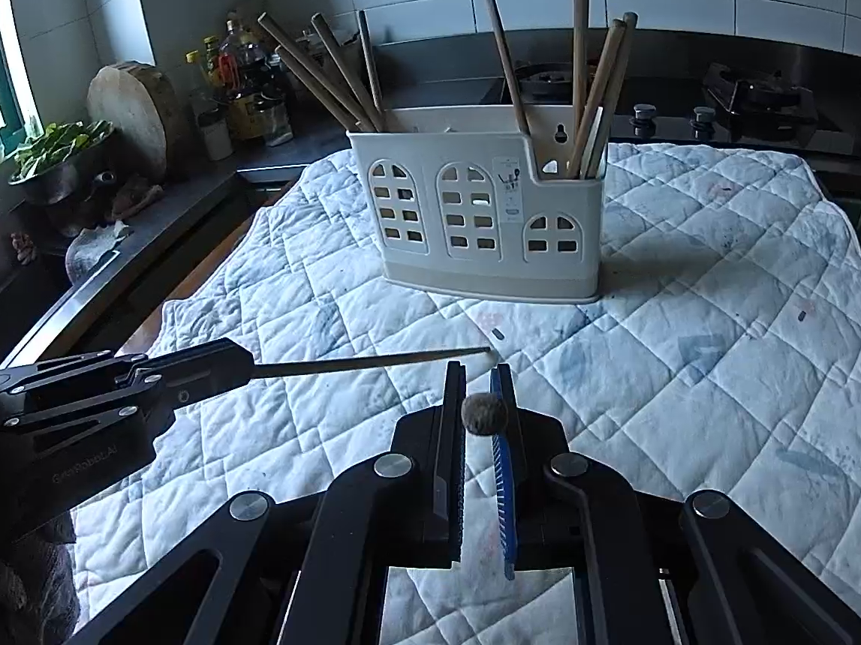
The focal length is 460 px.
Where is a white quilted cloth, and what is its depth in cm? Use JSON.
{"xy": [745, 358], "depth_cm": 29.0}
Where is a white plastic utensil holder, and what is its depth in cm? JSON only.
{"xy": [471, 206], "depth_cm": 34.1}
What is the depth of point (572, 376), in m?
0.31
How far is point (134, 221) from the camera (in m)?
0.72
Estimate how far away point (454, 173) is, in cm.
32.9
